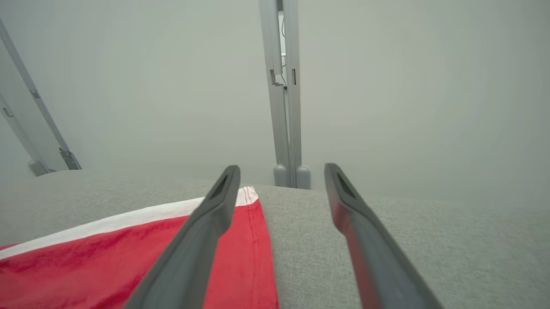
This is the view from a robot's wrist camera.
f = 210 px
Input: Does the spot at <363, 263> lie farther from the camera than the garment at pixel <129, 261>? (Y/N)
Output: N
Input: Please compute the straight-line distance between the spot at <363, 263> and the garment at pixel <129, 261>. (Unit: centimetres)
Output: Roughly 21.8 centimetres in a straight line.
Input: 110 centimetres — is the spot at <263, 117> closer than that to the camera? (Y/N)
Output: Y
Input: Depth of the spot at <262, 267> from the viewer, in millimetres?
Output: The camera is 187 millimetres from the spot at <262, 267>.
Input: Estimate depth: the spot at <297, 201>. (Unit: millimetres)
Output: The spot at <297, 201> sits about 290 millimetres away.
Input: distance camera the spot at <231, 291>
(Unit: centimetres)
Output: Looks like 17.0 centimetres.
